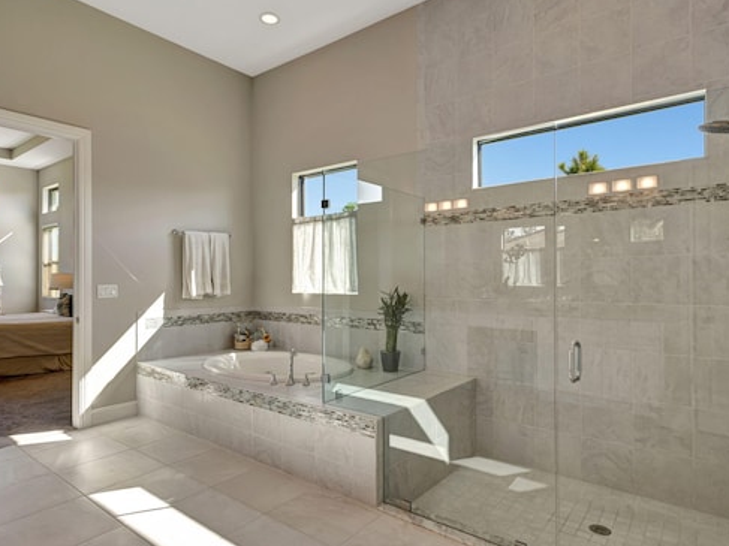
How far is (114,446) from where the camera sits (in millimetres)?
3207

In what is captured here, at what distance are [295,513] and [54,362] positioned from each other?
15.7 feet

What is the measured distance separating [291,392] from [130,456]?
45.5 inches

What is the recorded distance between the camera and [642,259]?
7.65ft

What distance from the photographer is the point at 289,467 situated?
278cm

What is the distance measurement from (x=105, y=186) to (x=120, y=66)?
103cm

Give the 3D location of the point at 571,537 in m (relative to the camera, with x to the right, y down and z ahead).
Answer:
(0.91, 1.17, 2.01)

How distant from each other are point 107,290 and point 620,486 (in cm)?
380

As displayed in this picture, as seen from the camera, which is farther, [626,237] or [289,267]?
[289,267]

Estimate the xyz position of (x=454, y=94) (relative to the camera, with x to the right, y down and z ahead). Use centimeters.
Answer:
(65, -129, 335)

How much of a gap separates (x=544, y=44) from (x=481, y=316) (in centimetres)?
180

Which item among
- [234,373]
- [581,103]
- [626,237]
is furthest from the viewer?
[234,373]

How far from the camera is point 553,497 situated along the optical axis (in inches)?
88.5

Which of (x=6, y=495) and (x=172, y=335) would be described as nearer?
(x=6, y=495)

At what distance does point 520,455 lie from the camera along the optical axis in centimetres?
252

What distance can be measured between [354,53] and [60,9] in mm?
2263

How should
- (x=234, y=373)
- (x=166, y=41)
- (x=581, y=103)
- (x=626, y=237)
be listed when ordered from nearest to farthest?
(x=626, y=237)
(x=581, y=103)
(x=234, y=373)
(x=166, y=41)

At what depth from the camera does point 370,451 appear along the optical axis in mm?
2389

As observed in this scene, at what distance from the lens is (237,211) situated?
187 inches

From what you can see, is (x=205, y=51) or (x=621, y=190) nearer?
(x=621, y=190)

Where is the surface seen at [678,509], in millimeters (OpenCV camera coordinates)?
(1493, 1124, 2162)

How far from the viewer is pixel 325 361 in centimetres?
304

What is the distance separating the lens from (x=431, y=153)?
315 centimetres
